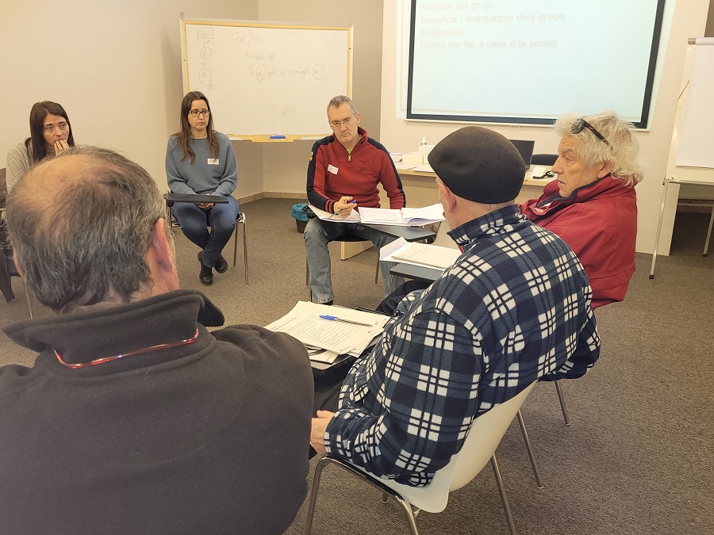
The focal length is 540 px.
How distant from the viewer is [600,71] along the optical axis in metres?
4.36

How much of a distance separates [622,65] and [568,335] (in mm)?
3940

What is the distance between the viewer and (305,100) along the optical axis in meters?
5.24

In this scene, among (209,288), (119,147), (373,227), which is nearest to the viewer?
(373,227)

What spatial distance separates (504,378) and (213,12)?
219 inches

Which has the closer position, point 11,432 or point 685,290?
point 11,432

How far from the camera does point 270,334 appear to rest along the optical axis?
98 cm

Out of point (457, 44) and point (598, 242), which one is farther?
point (457, 44)

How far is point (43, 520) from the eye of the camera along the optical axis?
2.07 feet

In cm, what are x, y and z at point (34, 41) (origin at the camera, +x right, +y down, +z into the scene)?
(-231, -162, 387)

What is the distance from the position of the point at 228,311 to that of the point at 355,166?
45.9 inches

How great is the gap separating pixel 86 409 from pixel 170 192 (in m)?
3.12

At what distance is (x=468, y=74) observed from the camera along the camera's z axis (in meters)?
4.83

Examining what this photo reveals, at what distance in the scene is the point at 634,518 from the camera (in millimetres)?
1740

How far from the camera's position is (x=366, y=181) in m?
3.32

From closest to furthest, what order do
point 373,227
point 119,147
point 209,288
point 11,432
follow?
point 11,432 < point 373,227 < point 209,288 < point 119,147

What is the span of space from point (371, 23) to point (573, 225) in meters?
4.55

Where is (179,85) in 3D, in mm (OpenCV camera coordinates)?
(-1717, -1759, 5230)

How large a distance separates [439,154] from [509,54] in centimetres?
397

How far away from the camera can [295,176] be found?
20.8 feet

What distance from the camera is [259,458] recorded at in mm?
736

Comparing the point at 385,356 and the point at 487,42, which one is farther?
the point at 487,42

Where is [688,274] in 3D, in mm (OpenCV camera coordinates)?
(2438, 53, 3977)
